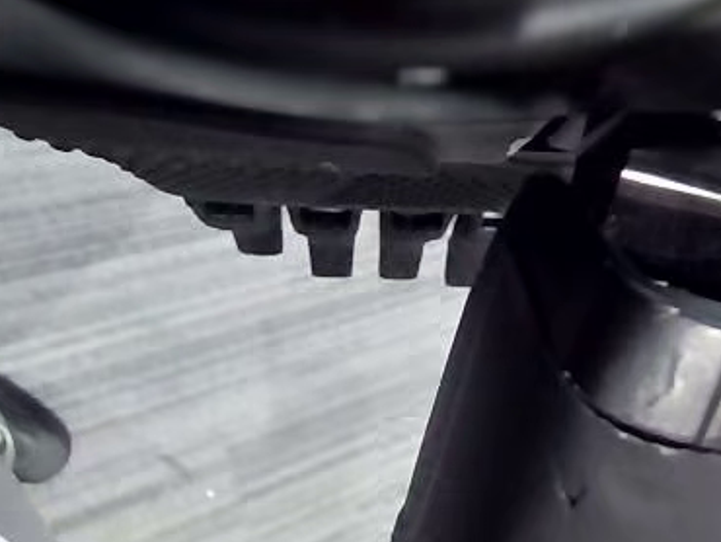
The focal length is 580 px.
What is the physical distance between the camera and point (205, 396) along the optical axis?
2.028 ft

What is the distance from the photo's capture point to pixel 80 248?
57.4 centimetres

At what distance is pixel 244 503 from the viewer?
2.090ft

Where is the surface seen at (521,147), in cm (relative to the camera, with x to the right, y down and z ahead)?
(1.7, -1.3, 6.3)

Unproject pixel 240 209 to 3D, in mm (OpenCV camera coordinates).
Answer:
(-21, -11, 109)

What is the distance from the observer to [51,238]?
56.5 centimetres

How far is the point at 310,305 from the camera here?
0.65m

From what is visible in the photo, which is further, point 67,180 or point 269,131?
point 67,180

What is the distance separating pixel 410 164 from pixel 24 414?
61.0 cm

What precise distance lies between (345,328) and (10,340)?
12.68 inches

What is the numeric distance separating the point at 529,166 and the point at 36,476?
0.62m

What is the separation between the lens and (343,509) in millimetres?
678

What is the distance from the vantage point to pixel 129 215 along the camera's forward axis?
1.922 feet

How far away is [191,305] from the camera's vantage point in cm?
60.9

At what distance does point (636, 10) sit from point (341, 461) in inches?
26.68

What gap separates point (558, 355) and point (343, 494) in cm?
68.3

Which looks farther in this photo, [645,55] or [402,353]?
[402,353]

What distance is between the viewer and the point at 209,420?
62.0 cm

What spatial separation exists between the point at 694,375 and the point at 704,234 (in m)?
0.01

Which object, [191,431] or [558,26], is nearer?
[558,26]

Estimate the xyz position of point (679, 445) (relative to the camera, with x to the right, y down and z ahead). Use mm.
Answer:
(26, 14, 45)
